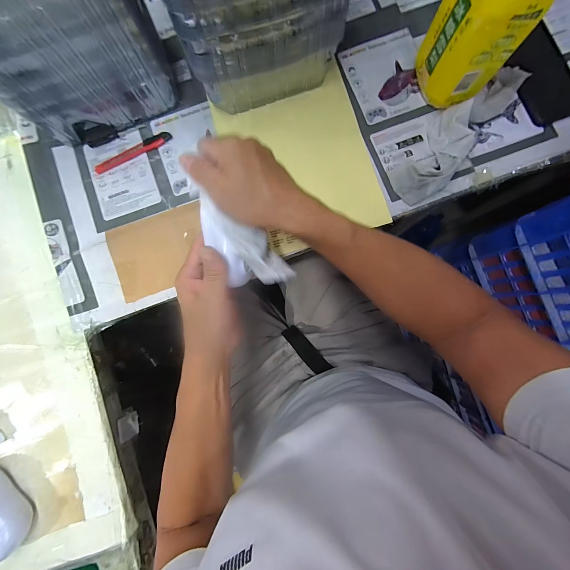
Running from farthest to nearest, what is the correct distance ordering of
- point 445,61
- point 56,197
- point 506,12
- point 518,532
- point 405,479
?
point 56,197
point 445,61
point 506,12
point 405,479
point 518,532

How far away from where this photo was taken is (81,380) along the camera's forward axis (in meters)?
0.355

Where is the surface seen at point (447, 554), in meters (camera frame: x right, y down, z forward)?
(0.089, 0.148, 0.142)

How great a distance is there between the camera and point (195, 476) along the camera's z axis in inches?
12.06

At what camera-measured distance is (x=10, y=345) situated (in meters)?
0.360

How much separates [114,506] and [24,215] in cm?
42.4

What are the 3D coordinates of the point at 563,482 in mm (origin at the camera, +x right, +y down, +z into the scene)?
(166, 118, 155)

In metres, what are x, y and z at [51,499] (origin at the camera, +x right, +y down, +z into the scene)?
(-0.312, 0.286, 0.346)

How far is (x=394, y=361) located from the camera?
0.478 m

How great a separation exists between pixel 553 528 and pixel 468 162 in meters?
0.412

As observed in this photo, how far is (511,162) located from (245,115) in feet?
1.320

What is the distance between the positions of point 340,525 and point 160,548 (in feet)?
0.793

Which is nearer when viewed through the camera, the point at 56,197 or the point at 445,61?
the point at 445,61

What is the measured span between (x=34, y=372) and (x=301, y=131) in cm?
51.9

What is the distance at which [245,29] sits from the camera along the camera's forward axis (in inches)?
11.09

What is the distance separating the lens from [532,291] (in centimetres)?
45.5

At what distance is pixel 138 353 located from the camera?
2.909 ft

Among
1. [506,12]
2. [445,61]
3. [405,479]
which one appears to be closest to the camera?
[405,479]

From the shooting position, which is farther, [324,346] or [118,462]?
[324,346]

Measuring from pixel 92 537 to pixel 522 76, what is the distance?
85.7cm

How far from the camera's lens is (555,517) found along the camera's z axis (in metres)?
0.136

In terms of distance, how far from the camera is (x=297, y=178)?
0.400 metres
